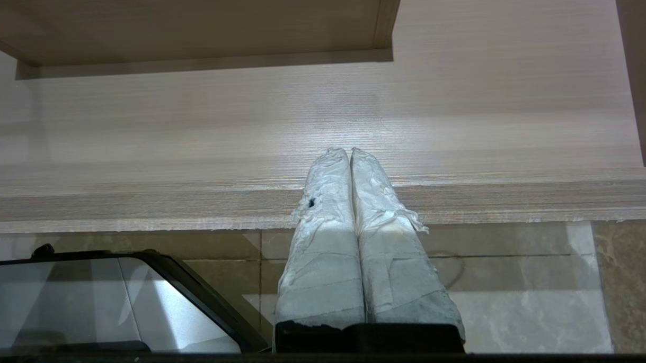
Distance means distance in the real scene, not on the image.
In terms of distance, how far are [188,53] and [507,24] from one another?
1.055 ft

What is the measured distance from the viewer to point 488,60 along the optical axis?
33.7cm

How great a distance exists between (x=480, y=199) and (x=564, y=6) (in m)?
0.22

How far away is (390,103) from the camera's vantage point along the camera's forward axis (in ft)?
1.10

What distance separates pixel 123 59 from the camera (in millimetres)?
350

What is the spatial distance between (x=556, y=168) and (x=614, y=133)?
0.215 ft

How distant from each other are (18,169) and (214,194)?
0.714 ft

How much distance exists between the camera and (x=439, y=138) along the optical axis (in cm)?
32.7

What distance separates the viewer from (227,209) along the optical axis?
0.30m

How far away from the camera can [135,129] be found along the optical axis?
343 mm

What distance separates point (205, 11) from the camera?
0.29 metres

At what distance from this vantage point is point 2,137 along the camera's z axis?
0.34 m

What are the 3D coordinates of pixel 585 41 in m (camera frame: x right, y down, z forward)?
(0.256, -0.137, 0.336)

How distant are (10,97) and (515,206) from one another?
500 mm

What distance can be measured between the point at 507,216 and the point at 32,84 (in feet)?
1.57

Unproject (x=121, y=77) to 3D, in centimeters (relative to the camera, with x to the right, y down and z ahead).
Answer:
(-21.1, -10.9, 35.4)

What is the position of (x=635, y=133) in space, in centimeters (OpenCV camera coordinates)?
(29.1, -4.5, 32.2)

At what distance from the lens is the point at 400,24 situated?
348mm
